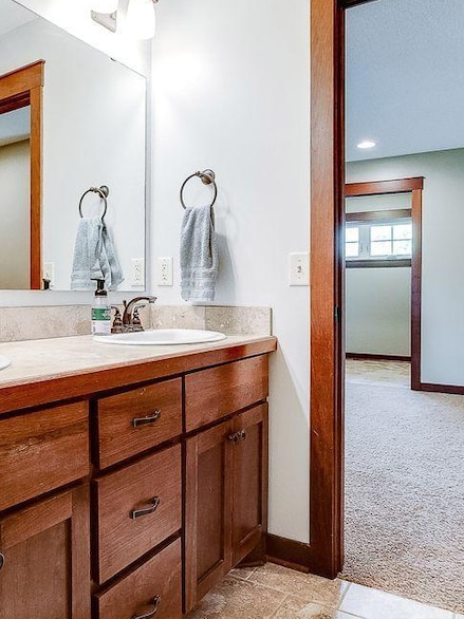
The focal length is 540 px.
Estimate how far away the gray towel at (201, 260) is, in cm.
206.8
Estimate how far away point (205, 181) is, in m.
2.129
